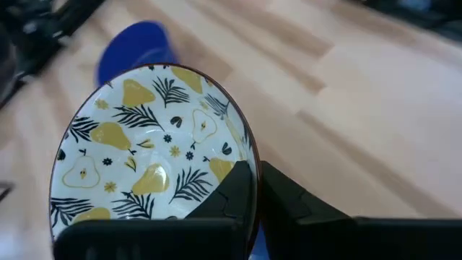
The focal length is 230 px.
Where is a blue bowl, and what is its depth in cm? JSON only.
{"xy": [138, 47], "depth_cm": 35.1}
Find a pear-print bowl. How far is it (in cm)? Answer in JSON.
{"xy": [157, 138], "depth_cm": 15.1}
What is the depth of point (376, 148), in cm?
20.5
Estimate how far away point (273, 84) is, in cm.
26.6
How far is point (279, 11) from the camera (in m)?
0.299
